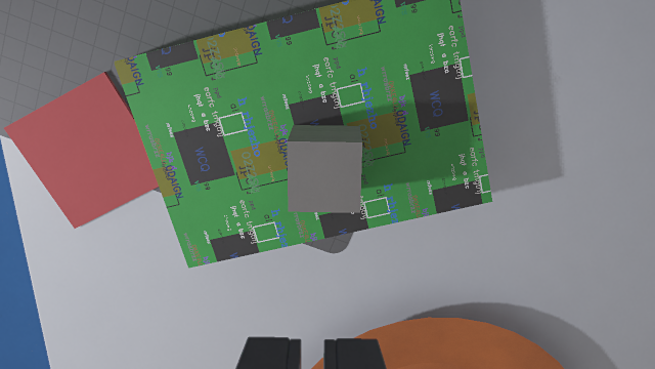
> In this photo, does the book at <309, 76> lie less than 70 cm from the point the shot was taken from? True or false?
true
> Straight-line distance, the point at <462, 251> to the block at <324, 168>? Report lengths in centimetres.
around 14.6 cm
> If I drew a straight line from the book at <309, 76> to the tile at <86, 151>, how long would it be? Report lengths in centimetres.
around 16.4 cm
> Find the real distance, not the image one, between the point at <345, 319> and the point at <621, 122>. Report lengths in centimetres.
around 23.4 cm
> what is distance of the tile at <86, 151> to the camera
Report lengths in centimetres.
around 36.7 cm
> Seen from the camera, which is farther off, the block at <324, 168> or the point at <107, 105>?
the point at <107, 105>
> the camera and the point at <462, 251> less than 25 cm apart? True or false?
false
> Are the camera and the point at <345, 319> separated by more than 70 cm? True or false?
false
